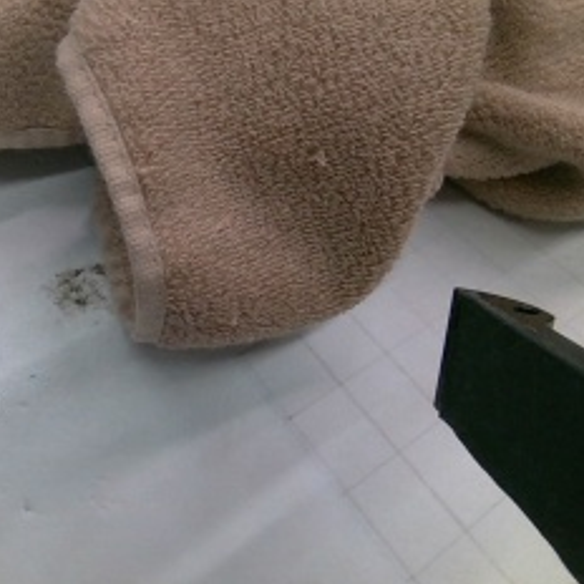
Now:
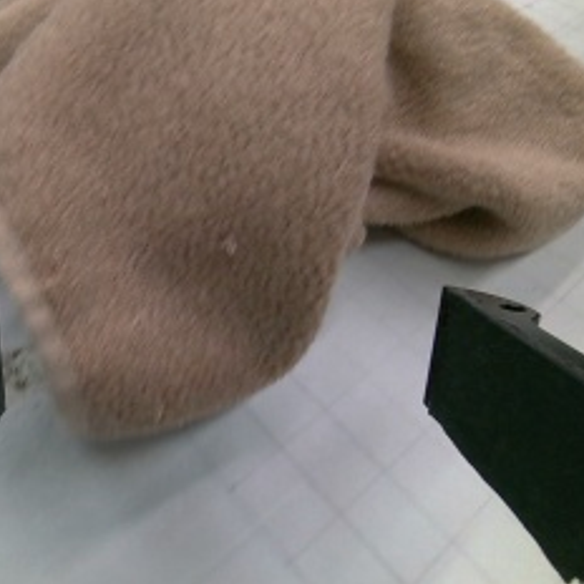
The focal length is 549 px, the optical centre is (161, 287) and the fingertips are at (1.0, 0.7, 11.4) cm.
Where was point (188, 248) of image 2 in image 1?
[276, 159]
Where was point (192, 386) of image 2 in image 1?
[268, 299]
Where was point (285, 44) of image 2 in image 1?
out of view
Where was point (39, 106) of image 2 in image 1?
out of view
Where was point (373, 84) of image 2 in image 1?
[483, 6]
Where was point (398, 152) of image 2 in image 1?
[485, 98]
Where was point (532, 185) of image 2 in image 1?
out of view
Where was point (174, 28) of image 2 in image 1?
out of view
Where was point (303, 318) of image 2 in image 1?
[385, 242]
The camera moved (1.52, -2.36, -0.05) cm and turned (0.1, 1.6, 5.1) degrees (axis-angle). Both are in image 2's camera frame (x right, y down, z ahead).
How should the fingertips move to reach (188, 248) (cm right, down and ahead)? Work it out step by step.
In image 1: (276, 159)
Lens distortion: small
With the camera's turn undone = (276, 159) rotated by (-0.1, -1.6, -5.1) degrees = (248, 152)
Parallax in y = 152 - 248 = -96 px
Pixels from centre = 152 - 287 = -135 px
Depth = (focal length * move down - pixels from centre * move ahead) / parallax = (549 * (-2.36) - (-135) * (-0.05)) / (-96) = (-1295.64 - 6.75) / (-96) = -1302.39 / (-96) = 13.6 cm
Right of the camera = (x - centre x) * depth / focal length = (188 - 161) * 13.6 / 549 = 0.7 cm
Down from the camera = (y - centre y) * depth / focal length = (248 - 287) * 13.6 / 549 = -1.0 cm
Offset = (right, down, depth) - fingertips = (0.7, -1.0, 13.6) - (1.0, 0.7, 11.4) = (-0.3, -1.7, 2.2) cm
Would closing now pinch that exact spot? no
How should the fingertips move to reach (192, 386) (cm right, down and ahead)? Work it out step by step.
In image 1: (268, 299)
Lens distortion: small
With the camera's turn undone = (268, 299) rotated by (-0.1, -1.6, -5.1) degrees = (253, 291)
Parallax in y = 291 - 386 = -95 px
Pixels from centre = 291 - 287 = 4 px
Depth = (focal length * move down - pixels from centre * move ahead) / parallax = (549 * (-2.36) - 4 * (-0.05)) / (-95) = (-1295.64 - (-0.2)) / (-95) = -1295.44 / (-95) = 13.6 cm
Right of the camera = (x - centre x) * depth / focal length = (192 - 161) * 13.6 / 549 = 0.8 cm
Down from the camera = (y - centre y) * depth / focal length = (386 - 287) * 13.6 / 549 = 2.5 cm
Offset = (right, down, depth) - fingertips = (0.8, 2.5, 13.6) - (1.0, 0.7, 11.4) = (-0.2, 1.8, 2.2) cm
Would closing now pinch that exact spot? no
